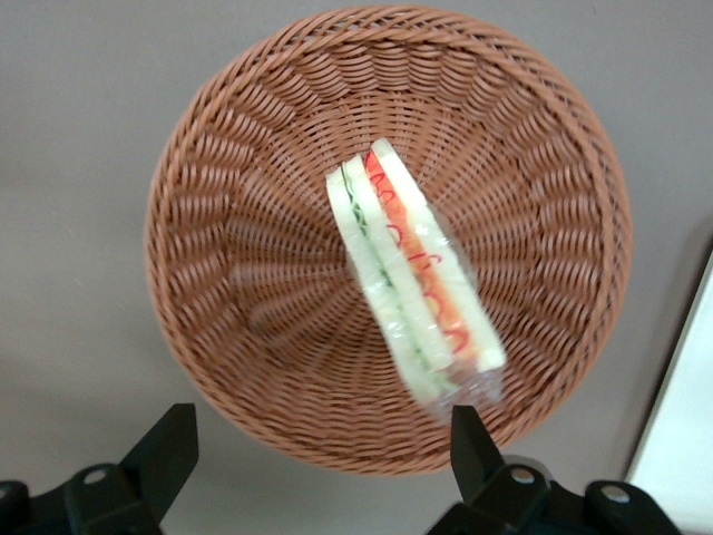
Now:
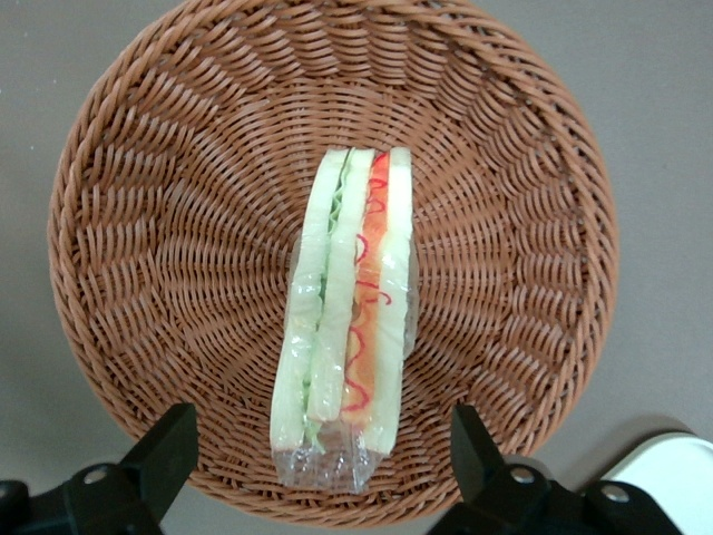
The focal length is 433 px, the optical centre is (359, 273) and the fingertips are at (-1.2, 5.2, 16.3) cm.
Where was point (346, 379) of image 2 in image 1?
[443, 331]
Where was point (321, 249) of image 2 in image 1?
[368, 251]
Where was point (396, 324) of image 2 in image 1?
[454, 272]
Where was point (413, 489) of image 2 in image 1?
[545, 385]
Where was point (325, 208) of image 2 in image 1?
[352, 221]
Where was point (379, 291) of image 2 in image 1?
[428, 256]
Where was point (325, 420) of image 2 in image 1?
[446, 367]
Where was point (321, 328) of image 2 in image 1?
[404, 307]
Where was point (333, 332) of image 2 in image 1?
[414, 304]
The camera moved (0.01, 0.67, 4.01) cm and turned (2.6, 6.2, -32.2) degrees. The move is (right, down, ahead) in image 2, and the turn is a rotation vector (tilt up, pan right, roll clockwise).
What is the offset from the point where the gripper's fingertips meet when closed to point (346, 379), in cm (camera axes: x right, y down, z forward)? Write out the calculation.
Same point in image 1: (443, 331)
Lens distortion: small
Without the rotation = (443, 331) rotated by (-2.6, -6.2, 32.2) degrees = (349, 373)
Shift in y = 373 - 379 = -6 px, too small to triangulate
Depth ≈ 16.4 cm
Right of the camera = (x - centre x) × depth / focal length = (346 - 359) × 16.4 / 433 = -0.5 cm
Down from the camera = (y - centre y) × depth / focal length = (379 - 273) × 16.4 / 433 = 4.0 cm
Offset = (right, down, depth) - fingertips = (-0.5, 4.0, 16.4) - (-1.2, 5.2, 16.3) = (0.7, -1.2, 0.1) cm
Between the fingers? maybe
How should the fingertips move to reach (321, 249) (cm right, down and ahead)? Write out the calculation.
Same point in image 1: (368, 251)
Lens distortion: small
Without the rotation = (368, 251) rotated by (-2.6, -6.2, 32.2) degrees = (328, 265)
Shift in y = 265 - 249 = 16 px
Pixels from centre = 265 - 273 = -8 px
Depth = (focal length × move down - pixels from centre × move ahead) / shift = (433 × 0.67 - (-8) × 4.01) / 16 = (290.11 - (-32.08)) / 16 = 322.19 / 16 = 20.1 cm
Right of the camera = (x - centre x) × depth / focal length = (321 - 359) × 20.1 / 433 = -1.8 cm
Down from the camera = (y - centre y) × depth / focal length = (249 - 273) × 20.1 / 433 = -1.1 cm
Offset = (right, down, depth) - fingertips = (-1.8, -1.1, 20.1) - (-1.2, 5.2, 16.3) = (-0.6, -6.3, 3.8) cm
Between the fingers? no
